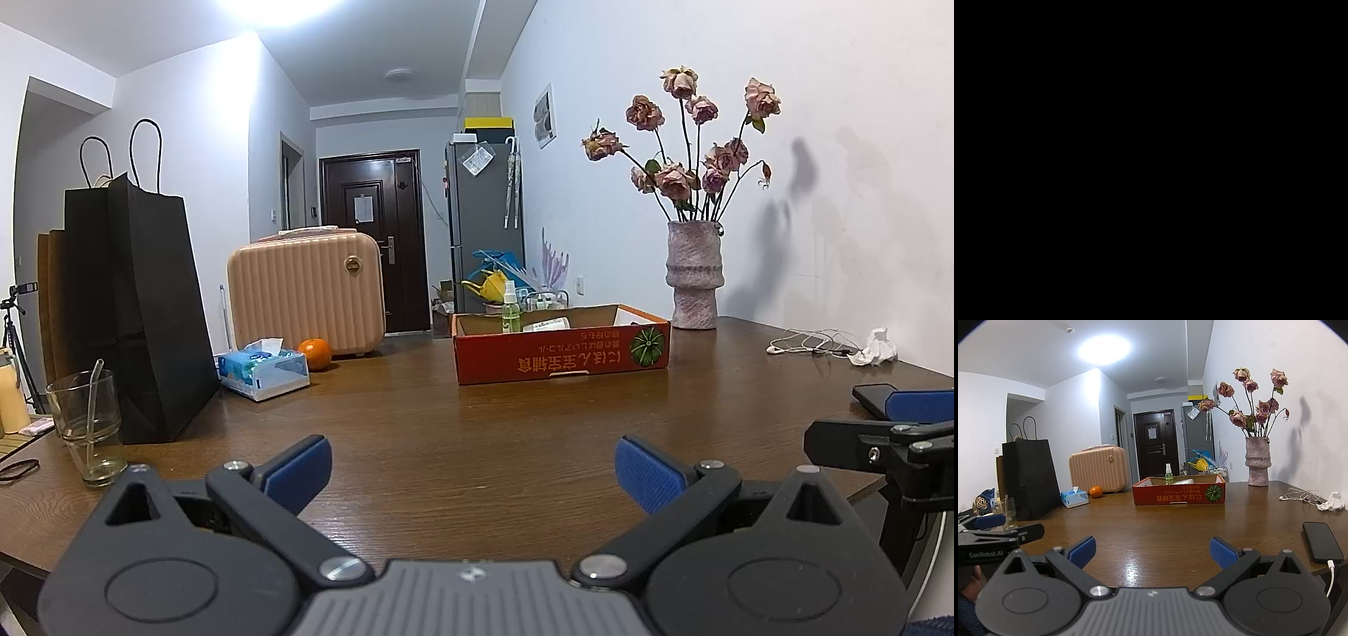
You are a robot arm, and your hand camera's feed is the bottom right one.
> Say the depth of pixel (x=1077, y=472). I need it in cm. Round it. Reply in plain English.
From where the picture was taken, pixel (x=1077, y=472) is about 92 cm away.
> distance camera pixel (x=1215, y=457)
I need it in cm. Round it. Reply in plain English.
The distance between the lens and pixel (x=1215, y=457) is 317 cm.
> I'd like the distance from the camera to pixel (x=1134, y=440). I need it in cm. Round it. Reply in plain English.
Along the camera's viewing axis, pixel (x=1134, y=440) is 512 cm out.
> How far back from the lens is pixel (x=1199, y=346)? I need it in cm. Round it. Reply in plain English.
Pixel (x=1199, y=346) lies at roughly 204 cm from the camera.
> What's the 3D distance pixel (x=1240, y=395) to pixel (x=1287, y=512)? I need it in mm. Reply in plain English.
The segment joining pixel (x=1240, y=395) and pixel (x=1287, y=512) has a length of 1398 mm.
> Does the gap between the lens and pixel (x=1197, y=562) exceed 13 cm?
yes
